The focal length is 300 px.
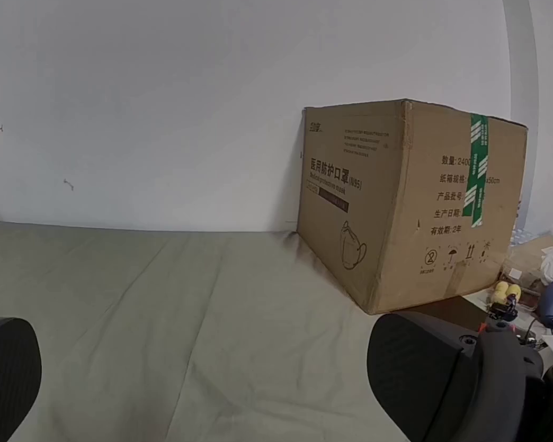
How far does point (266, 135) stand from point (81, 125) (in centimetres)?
71.1

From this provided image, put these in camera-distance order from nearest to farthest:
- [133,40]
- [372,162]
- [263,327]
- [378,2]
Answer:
1. [263,327]
2. [372,162]
3. [133,40]
4. [378,2]

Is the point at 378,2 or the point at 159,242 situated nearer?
the point at 159,242

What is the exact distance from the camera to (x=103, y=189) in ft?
3.28

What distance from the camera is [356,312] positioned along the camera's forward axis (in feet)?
2.36

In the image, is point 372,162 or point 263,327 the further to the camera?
point 372,162

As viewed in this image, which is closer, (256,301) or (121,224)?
(256,301)

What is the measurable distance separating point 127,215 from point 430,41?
1.59 m

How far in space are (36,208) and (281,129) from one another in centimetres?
104.4

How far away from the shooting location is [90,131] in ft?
3.02

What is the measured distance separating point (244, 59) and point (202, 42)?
0.560 ft

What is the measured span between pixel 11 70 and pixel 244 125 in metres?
0.98

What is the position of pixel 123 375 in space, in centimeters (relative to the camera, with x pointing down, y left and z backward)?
(27.3, 23.8, -42.8)

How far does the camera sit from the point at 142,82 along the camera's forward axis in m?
0.92

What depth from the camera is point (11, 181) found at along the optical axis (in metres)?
0.88

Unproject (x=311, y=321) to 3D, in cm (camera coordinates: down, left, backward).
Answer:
(22.7, -8.5, -67.1)

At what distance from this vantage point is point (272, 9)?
96.1cm

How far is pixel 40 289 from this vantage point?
573 mm

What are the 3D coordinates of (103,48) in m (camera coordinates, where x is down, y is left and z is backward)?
(-0.619, 0.610, -0.833)

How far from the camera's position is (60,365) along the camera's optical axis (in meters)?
0.40

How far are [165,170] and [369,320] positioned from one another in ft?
2.76

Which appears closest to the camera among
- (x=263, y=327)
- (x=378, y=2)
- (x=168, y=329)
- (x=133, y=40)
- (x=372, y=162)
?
(x=168, y=329)

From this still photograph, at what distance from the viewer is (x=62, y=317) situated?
51.1 cm
